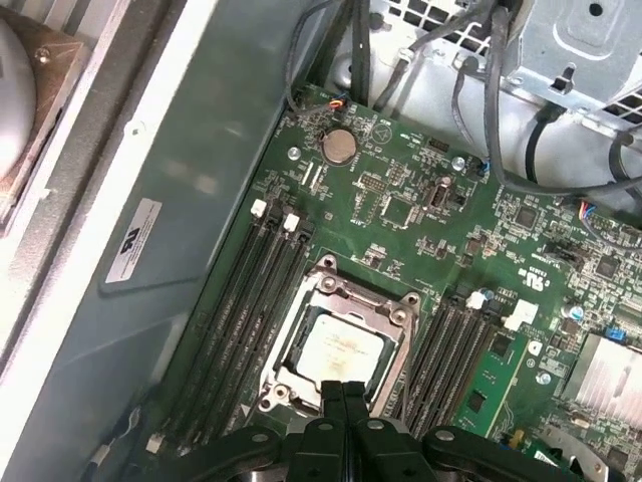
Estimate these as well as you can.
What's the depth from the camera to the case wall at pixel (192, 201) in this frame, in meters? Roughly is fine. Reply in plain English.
Looks like 0.17m.
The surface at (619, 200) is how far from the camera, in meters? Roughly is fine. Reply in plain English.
I'd estimate 0.25m.
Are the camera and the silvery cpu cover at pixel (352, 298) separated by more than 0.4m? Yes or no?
no
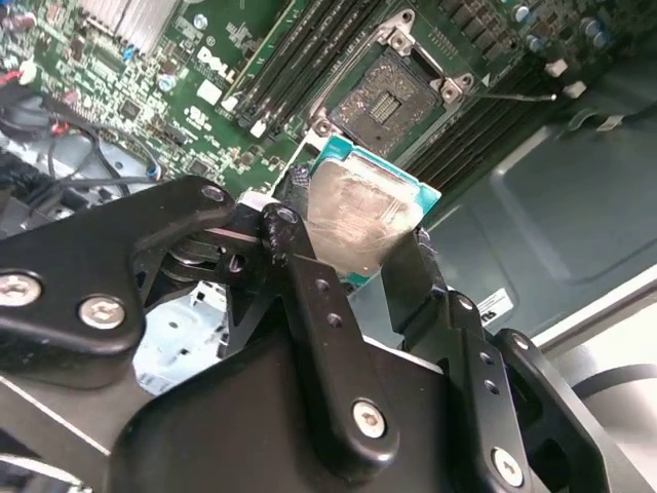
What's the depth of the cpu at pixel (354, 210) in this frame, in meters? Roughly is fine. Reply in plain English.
Looks like 0.14m.
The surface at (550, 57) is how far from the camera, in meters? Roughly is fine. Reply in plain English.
I'd estimate 0.24m.
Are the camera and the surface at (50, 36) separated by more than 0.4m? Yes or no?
no
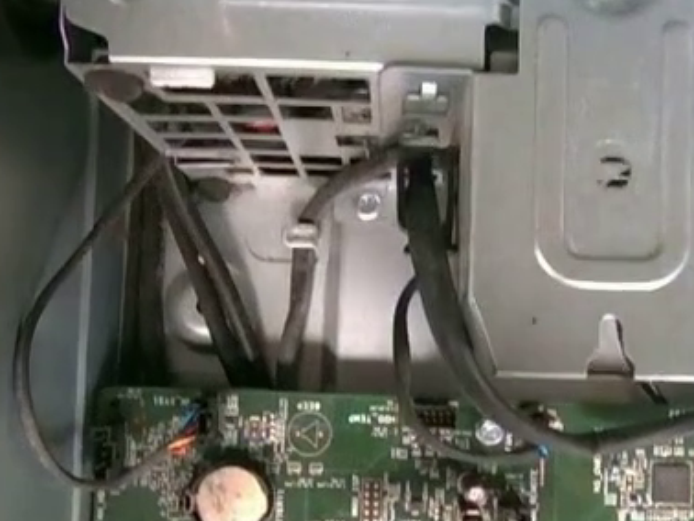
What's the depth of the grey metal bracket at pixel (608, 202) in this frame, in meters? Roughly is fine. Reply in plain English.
Looks like 0.12m.
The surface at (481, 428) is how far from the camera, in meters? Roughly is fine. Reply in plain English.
I'd estimate 0.20m.
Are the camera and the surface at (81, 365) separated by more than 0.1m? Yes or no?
yes
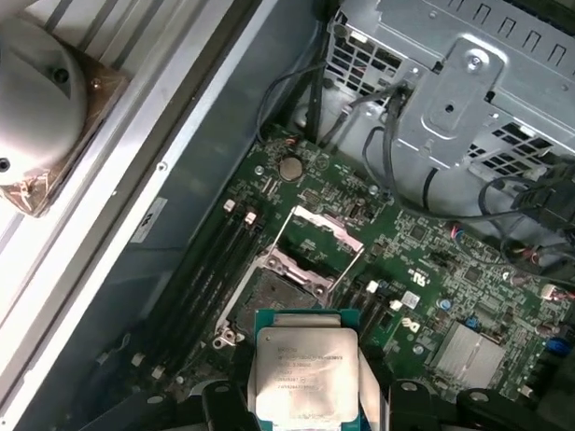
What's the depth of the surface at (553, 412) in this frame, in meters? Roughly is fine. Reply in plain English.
Looks like 0.28m.
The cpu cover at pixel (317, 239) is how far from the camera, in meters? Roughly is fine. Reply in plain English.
I'd estimate 0.32m.
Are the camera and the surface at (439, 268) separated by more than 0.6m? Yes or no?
no
